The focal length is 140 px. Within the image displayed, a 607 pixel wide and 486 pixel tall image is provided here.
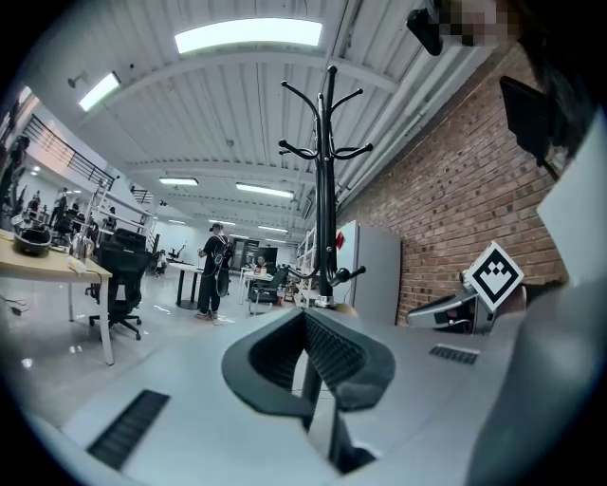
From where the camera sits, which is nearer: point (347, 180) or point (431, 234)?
point (431, 234)

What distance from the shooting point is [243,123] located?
64.86 inches

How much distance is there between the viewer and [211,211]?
4.190 m

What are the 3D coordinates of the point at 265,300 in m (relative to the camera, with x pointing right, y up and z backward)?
(-0.709, -1.091, -2.488)

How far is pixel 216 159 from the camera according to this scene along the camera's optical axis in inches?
93.97

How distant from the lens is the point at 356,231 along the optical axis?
46.92 inches

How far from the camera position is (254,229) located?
15.048ft

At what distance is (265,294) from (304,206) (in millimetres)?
2521

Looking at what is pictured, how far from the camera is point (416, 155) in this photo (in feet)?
3.796

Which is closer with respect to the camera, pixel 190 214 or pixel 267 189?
pixel 267 189

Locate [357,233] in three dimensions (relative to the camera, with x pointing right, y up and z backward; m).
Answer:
(0.462, 0.073, -1.190)

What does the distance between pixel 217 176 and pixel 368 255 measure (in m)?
3.221

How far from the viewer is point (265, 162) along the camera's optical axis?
2.519m

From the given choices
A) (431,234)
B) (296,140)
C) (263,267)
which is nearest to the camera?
(431,234)

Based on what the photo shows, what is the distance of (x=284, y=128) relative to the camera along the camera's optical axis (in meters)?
1.755

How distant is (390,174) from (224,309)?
143.90 inches

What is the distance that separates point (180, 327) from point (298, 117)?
323.0 centimetres

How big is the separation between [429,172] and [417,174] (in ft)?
0.496

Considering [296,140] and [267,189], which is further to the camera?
[267,189]

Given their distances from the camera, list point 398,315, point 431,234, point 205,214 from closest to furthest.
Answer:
point 431,234
point 398,315
point 205,214

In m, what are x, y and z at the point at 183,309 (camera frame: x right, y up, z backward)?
(-2.106, -1.204, -1.938)

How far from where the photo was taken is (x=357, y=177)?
2.070 metres

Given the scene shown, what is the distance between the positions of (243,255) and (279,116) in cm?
385.5
